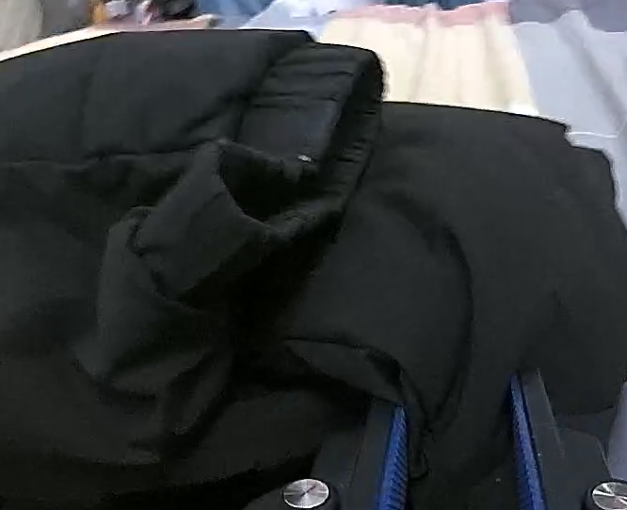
### how far away is point (x=93, y=490) from the camera in this shot
11.3 centimetres

### So how far is point (x=93, y=490) from point (x=113, y=4)?
126.8 centimetres

### From this vantage point, how far off is point (x=102, y=435)?
10.9 centimetres

### What's the depth of point (x=113, y=4) in this frame?
115.5 centimetres

### Of point (x=514, y=54) and point (x=108, y=400), which has the smaller depth?
Point (x=108, y=400)

### Tell me how far into the scene point (x=135, y=369) sits, measured from the camera.
10.8 centimetres

### How far into the scene is point (x=117, y=312), counting from the camera?
10.7 centimetres

